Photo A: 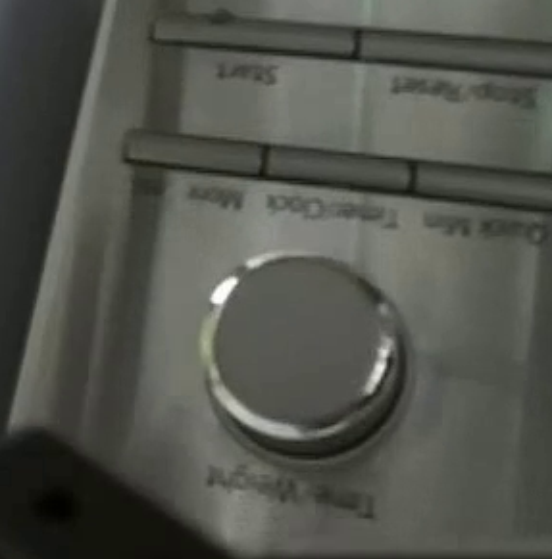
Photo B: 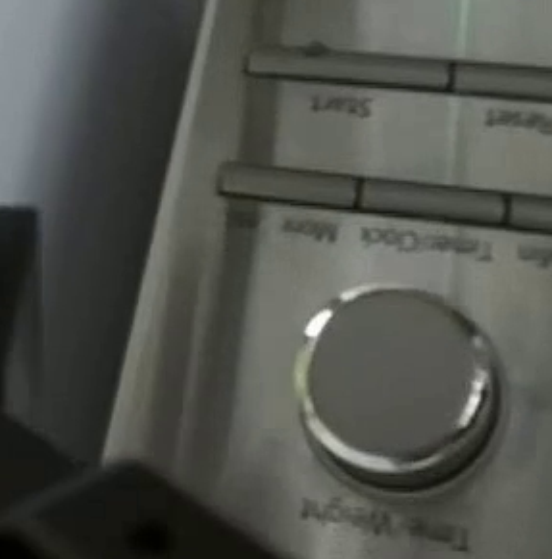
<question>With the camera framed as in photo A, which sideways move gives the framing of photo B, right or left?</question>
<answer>left</answer>
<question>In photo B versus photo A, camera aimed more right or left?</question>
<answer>left</answer>
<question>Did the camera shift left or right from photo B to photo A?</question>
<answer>right</answer>
